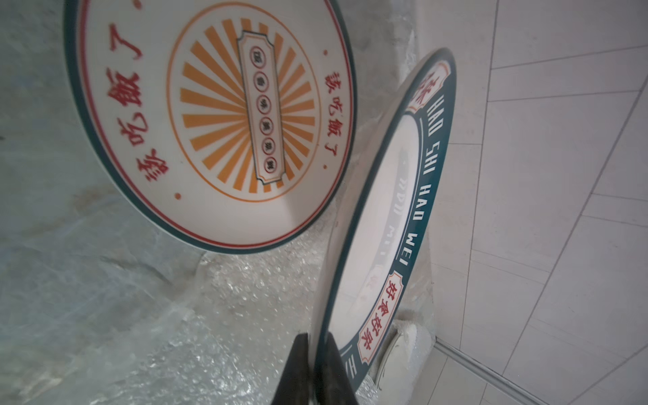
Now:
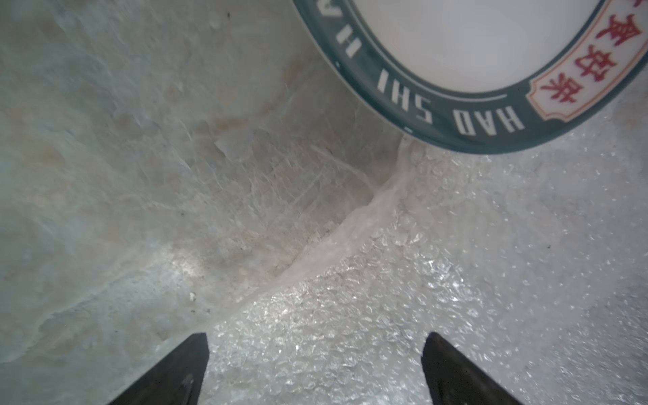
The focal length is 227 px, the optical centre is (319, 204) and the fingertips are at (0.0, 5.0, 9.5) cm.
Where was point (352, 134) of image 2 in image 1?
[150, 253]
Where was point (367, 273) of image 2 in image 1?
[151, 373]
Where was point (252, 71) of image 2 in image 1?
[27, 193]
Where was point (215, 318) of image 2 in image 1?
out of view
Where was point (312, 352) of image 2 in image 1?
out of view
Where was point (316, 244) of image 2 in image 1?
[91, 353]
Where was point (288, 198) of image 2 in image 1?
[55, 313]
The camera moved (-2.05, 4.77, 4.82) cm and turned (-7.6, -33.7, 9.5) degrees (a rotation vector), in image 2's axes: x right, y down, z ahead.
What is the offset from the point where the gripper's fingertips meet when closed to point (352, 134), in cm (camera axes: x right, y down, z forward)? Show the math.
Match in image 1: (150, 253)
Lens distortion: small, but non-square pixels can throw off triangulation
Depth ≈ 11.4 cm
Right of the camera ≈ 1.7 cm
Down from the camera ≈ -3.3 cm
Offset = (right, down, depth) − fingertips = (1.7, -3.3, 11.4) − (0.0, 5.0, 9.5) = (1.7, -8.3, 1.9) cm
Would closing now pinch that exact spot? no
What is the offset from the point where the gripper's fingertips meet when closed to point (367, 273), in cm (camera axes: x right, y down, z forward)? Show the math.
Match in image 1: (151, 373)
Lens distortion: small, but non-square pixels can throw off triangulation
Depth ≈ 13.7 cm
Right of the camera ≈ 2.9 cm
Down from the camera ≈ 3.9 cm
Offset = (right, down, depth) − fingertips = (2.9, 3.9, 13.7) − (0.0, 5.0, 9.5) = (2.9, -1.1, 4.2) cm
Would closing now pinch that exact spot? no
